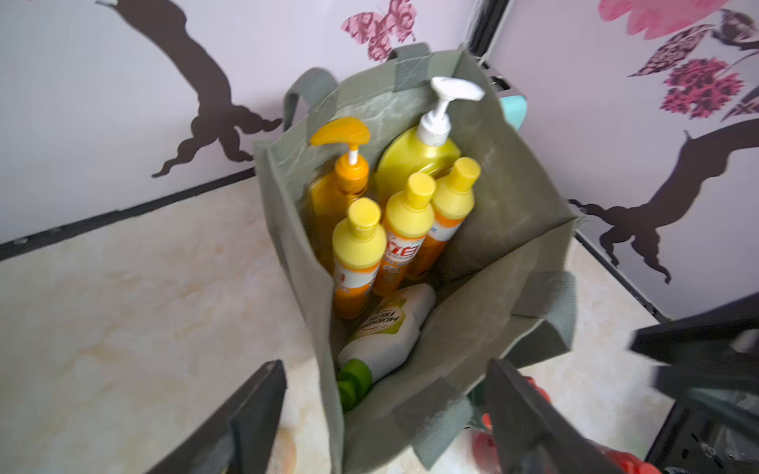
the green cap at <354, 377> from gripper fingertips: 17.1 centimetres
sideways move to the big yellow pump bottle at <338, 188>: 4.7 centimetres left
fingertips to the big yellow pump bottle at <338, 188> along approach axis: 20.8 centimetres
